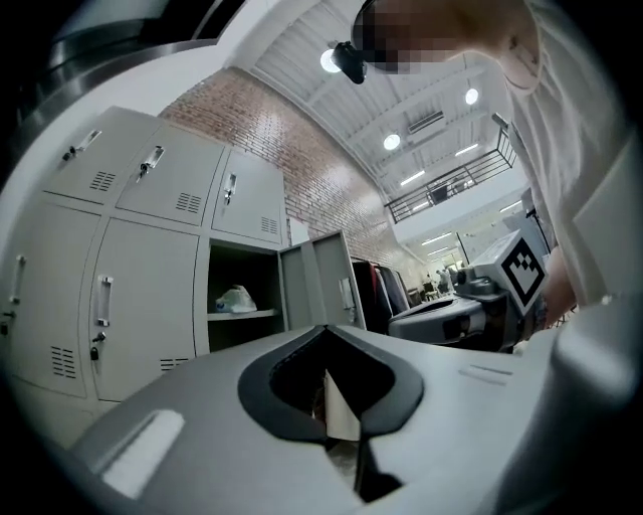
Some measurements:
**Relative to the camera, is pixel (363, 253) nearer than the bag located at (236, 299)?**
No.

